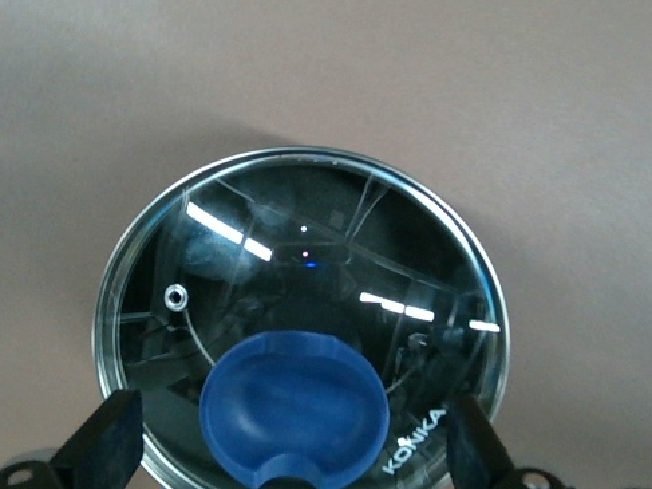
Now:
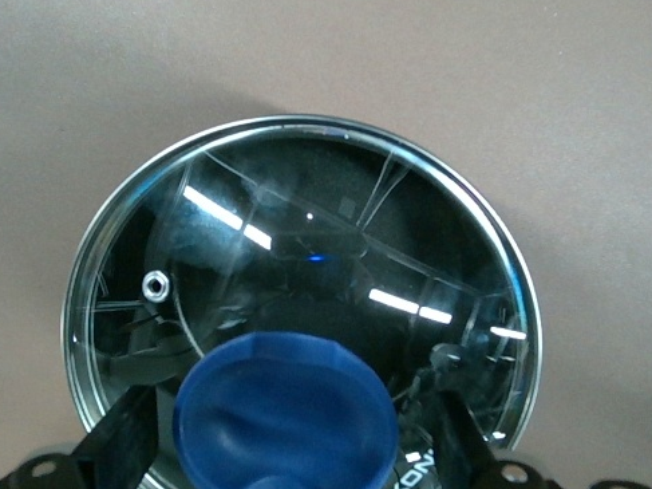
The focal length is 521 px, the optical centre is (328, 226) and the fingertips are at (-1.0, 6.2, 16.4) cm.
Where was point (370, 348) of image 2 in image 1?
[363, 343]
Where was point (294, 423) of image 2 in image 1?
[302, 408]
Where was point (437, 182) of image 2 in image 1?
[414, 199]
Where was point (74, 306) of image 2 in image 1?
[103, 318]
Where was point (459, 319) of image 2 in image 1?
[441, 316]
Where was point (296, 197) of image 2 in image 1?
[292, 213]
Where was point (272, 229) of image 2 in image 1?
[272, 243]
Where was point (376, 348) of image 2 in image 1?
[368, 343]
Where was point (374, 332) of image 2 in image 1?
[365, 330]
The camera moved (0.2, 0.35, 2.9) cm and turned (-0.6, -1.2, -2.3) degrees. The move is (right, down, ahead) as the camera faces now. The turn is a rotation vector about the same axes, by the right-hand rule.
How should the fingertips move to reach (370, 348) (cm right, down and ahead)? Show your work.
Match in image 1: (363, 343)
Lens distortion: small
Corrected for the turn = (363, 343) rotated by (0.6, 1.2, 2.3) degrees = (369, 339)
Disparity in y = 339 - 348 = -9 px, too small to triangulate
Estimated depth: about 25.0 cm
Right of the camera = (x - centre x) * depth / focal length = (370 - 328) * 25.0 / 521 = 2.0 cm
Down from the camera = (y - centre y) * depth / focal length = (348 - 226) * 25.0 / 521 = 5.9 cm
Offset = (right, down, depth) - fingertips = (2.0, 5.9, 25.0) - (-1.0, 6.2, 16.4) = (3.0, -0.3, 8.6) cm
Would closing now pinch that exact spot? no
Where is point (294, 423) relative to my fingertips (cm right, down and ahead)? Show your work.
Match in image 1: (302, 408)
Lens distortion: small
Corrected for the turn = (302, 408) rotated by (0.6, 1.2, 2.3) degrees = (306, 401)
Disparity in y = 401 - 423 = -22 px
Pixels from centre = 401 - 226 = 175 px
Depth = (focal length * move down - pixels from centre * move ahead) / disparity = (521 * 0.35 - 175 * 2.9) / (-22) = (182.35 - 507.5) / (-22) = -325.15 / (-22) = 14.8 cm
Right of the camera = (x - centre x) * depth / focal length = (294 - 328) * 14.8 / 521 = -1.0 cm
Down from the camera = (y - centre y) * depth / focal length = (423 - 226) * 14.8 / 521 = 5.6 cm
Offset = (right, down, depth) - fingertips = (-1.0, 5.6, 14.8) - (-1.0, 6.2, 16.4) = (0.0, -0.6, -1.6) cm
Would closing now pinch that exact spot? yes
